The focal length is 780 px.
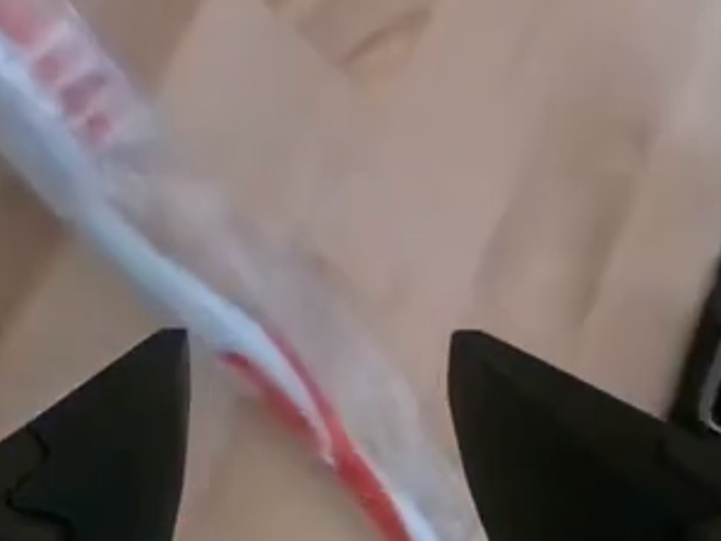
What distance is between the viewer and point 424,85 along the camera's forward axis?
172 millimetres

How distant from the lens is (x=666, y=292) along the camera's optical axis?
24.9cm

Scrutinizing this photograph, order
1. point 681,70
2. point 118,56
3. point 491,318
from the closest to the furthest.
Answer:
1. point 118,56
2. point 491,318
3. point 681,70

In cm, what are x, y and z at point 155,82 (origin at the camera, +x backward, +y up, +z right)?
(-12.8, 3.2, -3.5)

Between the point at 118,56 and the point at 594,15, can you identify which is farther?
the point at 594,15

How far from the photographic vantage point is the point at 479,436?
99 millimetres

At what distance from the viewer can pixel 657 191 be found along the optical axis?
241 mm

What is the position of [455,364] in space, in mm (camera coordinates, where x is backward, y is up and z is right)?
(-108, -12, 12)

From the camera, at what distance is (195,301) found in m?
0.132

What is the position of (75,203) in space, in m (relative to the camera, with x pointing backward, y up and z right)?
(-0.121, 0.011, -0.046)

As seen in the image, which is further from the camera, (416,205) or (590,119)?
(590,119)

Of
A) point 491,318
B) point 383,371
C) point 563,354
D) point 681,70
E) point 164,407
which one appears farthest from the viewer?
point 681,70

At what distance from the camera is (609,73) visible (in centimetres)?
21.9

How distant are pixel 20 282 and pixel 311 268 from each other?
5.8 cm

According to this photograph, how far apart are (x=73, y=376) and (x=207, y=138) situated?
0.047m

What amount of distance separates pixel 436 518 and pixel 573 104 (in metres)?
0.110

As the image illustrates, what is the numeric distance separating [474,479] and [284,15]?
91mm

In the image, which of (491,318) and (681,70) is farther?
(681,70)

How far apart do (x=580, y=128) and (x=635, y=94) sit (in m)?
0.028

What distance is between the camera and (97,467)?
0.066 meters

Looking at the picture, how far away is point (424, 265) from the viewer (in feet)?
0.580

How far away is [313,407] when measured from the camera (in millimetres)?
153
